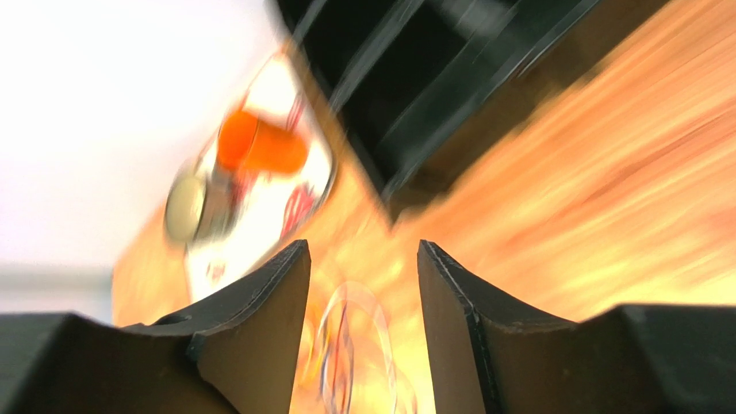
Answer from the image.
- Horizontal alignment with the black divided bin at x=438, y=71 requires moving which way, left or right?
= right
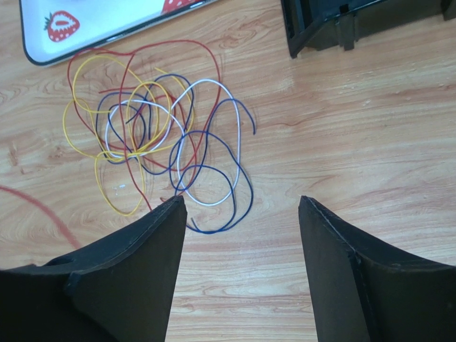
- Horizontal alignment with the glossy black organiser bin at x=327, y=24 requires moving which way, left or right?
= right
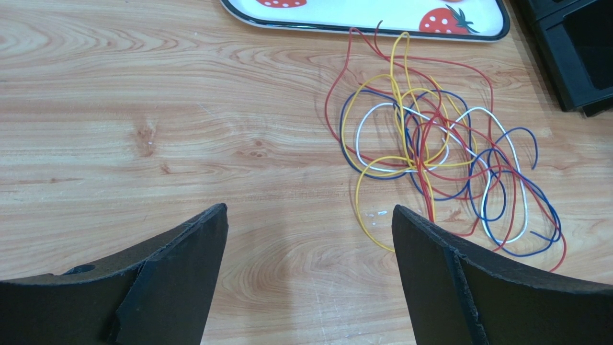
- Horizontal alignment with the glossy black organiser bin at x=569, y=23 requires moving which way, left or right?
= right
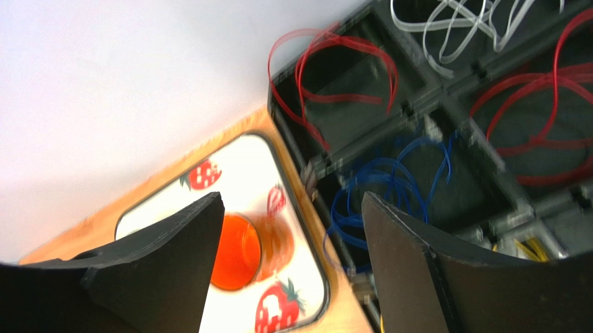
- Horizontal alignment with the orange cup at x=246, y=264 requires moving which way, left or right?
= left
